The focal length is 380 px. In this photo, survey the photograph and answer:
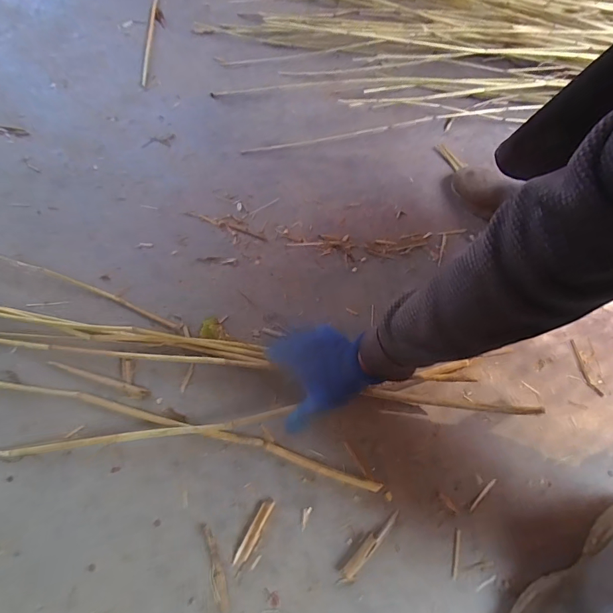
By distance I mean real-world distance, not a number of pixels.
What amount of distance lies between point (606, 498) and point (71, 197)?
103.1cm

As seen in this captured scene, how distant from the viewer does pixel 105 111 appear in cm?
83.2

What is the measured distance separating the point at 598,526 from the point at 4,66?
1465 mm

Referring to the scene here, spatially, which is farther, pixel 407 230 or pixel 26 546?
pixel 407 230

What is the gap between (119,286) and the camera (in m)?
0.672

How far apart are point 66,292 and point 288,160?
47.7 cm

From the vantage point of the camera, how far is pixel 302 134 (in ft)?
2.632

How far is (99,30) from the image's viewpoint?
95.7cm

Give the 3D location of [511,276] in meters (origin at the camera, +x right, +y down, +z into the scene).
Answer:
(0.167, -0.024, 0.313)

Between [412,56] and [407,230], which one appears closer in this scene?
[407,230]

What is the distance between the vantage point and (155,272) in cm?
68.1

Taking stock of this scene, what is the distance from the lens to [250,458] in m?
0.561

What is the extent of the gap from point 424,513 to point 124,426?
0.453 m

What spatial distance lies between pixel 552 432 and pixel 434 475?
19.9 centimetres

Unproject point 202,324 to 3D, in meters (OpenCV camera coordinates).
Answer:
(-0.171, 0.029, 0.632)

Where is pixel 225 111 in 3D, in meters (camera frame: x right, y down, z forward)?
(-0.175, -0.425, 0.832)

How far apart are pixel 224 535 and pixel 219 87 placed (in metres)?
0.878

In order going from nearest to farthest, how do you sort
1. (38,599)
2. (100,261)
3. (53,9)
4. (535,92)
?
1. (38,599)
2. (100,261)
3. (535,92)
4. (53,9)

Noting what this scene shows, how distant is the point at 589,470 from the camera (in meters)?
0.553

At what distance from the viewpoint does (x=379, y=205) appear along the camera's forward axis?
0.726 meters

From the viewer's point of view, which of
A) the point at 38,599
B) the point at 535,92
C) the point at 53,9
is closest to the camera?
the point at 38,599

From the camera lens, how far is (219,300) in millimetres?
658

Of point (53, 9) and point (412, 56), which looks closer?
point (412, 56)
